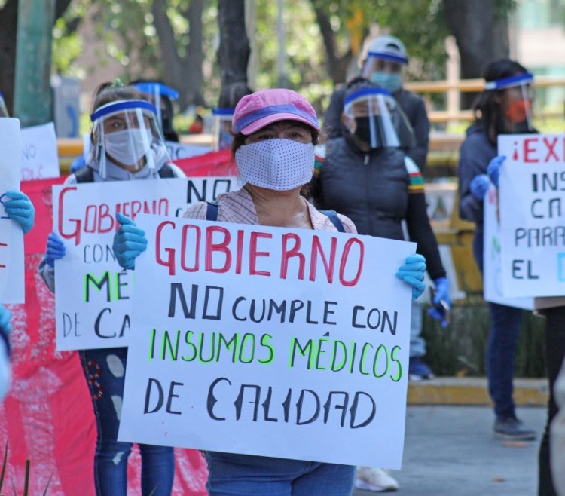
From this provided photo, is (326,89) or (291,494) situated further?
(326,89)

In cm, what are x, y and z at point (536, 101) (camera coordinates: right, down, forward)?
(142, -82, 1246)

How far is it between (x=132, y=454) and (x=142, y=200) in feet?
4.47

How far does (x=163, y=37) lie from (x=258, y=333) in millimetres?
47887

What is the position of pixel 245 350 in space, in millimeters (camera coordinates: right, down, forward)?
(-104, 285, 6243)

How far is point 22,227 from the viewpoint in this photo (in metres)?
7.47

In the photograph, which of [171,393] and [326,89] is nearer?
[171,393]

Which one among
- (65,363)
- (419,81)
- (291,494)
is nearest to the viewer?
(291,494)

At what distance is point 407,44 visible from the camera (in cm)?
3827

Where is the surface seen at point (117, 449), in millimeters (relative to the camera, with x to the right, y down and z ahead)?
(-597, 730, 8095)

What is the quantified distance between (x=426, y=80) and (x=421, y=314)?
1497 inches

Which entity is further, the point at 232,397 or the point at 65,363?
the point at 65,363

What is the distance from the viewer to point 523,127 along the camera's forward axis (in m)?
11.5

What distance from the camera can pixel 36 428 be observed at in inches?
381

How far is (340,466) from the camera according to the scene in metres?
6.24

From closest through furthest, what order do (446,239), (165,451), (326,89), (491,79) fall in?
(165,451)
(491,79)
(446,239)
(326,89)

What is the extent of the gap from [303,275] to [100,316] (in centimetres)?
219

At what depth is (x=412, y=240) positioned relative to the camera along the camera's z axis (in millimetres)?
10290

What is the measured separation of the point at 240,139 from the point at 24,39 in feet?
27.0

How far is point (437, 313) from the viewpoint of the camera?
9.90 meters

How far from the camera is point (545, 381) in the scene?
14294mm

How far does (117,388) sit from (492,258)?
11.6 ft

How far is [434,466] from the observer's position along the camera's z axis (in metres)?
11.7
